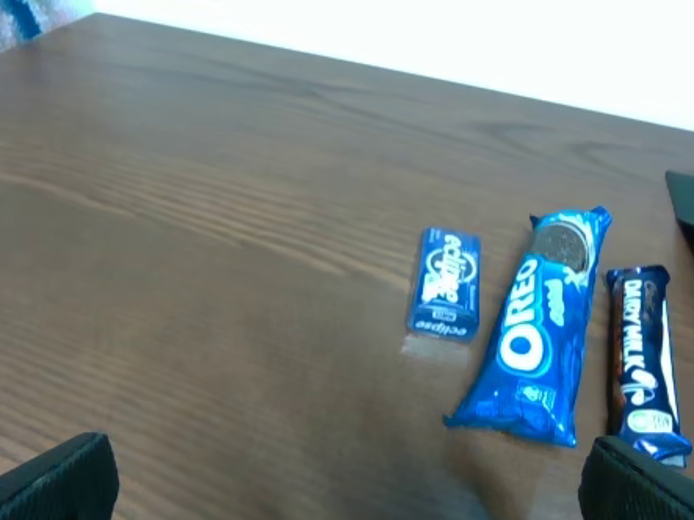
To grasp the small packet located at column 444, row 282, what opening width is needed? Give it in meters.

around 0.037 meters

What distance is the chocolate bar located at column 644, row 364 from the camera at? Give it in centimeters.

around 26.5 centimeters

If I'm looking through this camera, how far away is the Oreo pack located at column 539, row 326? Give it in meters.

around 0.259 meters

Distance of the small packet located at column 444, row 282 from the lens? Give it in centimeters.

around 30.2 centimeters

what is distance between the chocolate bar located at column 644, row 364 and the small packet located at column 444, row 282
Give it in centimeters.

around 11.4 centimeters

